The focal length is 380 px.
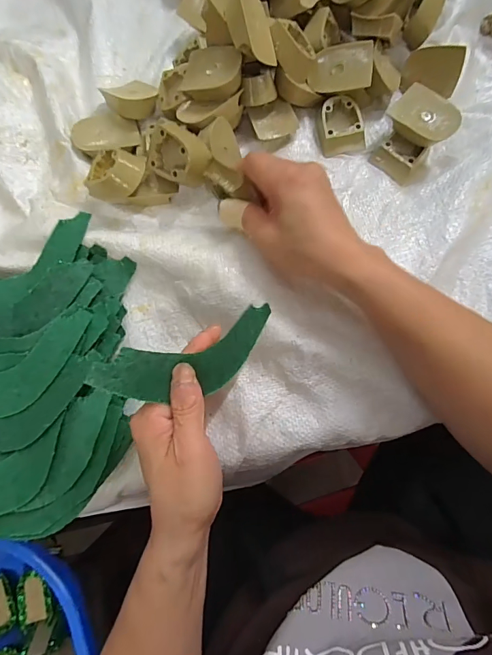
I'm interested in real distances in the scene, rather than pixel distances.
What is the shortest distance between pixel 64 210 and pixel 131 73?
165 mm

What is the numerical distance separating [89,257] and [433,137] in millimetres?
306

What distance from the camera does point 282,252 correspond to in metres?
0.267

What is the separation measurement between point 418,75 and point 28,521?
49.9cm

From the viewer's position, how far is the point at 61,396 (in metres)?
0.287

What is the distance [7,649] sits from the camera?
1.665ft

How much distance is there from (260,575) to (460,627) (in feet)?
0.557

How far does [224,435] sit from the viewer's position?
31.1 centimetres

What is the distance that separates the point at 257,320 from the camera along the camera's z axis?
287mm

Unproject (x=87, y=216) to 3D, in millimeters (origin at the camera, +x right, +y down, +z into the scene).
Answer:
(-133, -94, 323)

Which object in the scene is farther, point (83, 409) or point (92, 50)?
point (92, 50)

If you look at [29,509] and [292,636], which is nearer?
[292,636]

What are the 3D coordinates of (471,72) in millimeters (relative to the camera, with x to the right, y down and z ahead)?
(224, -253, 360)

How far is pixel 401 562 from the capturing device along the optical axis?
11.30 inches

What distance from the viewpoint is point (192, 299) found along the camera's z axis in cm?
31.7

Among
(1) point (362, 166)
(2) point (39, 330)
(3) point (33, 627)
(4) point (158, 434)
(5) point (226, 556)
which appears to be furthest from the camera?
(3) point (33, 627)

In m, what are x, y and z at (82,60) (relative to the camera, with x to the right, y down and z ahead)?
(-0.170, -0.277, 0.388)

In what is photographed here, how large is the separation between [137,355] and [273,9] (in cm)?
35.1

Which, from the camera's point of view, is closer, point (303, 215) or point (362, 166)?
point (303, 215)

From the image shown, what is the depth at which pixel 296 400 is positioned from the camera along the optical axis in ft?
1.018

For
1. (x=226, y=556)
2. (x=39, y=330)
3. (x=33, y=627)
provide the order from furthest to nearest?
(x=33, y=627)
(x=226, y=556)
(x=39, y=330)

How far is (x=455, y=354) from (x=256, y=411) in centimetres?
15.0

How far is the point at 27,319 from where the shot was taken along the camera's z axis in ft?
1.011
